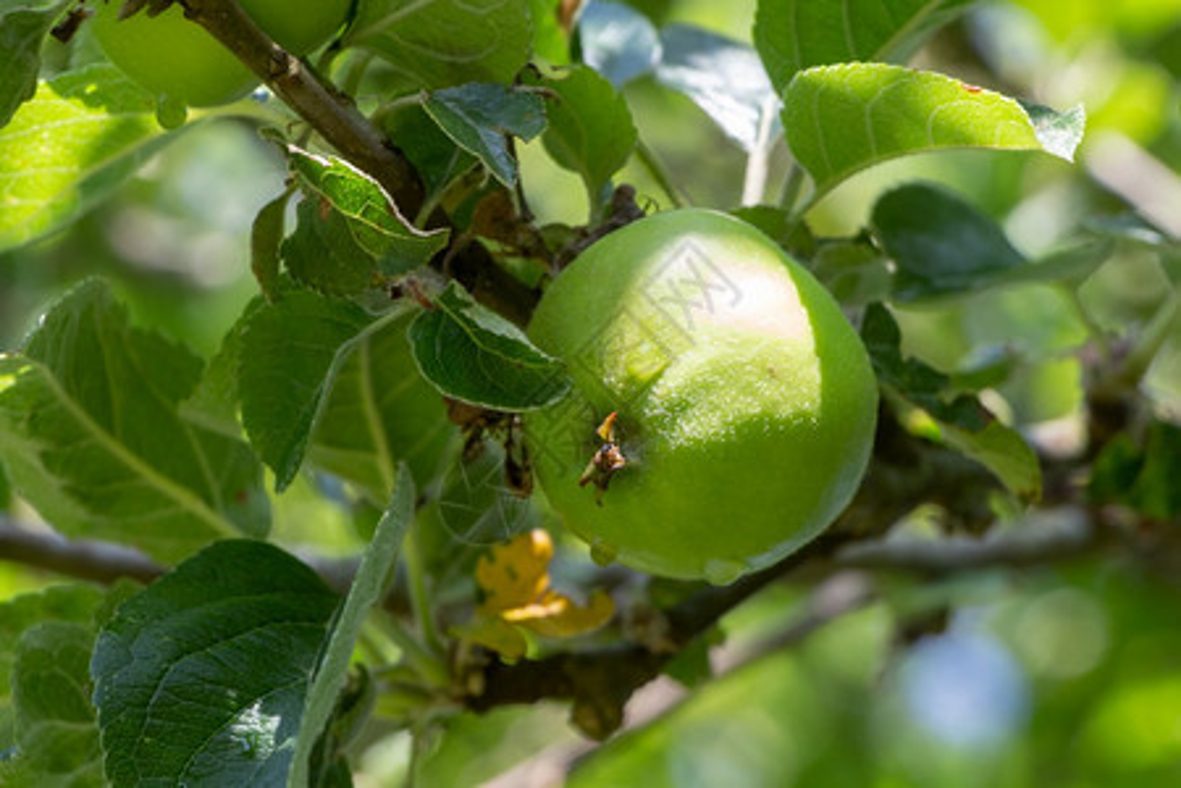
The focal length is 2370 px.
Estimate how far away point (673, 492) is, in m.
0.382
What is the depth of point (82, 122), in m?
0.451
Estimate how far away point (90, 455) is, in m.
0.501
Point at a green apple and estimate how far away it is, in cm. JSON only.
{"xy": [699, 400], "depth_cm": 38.1}
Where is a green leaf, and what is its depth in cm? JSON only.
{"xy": [906, 119], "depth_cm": 41.4}
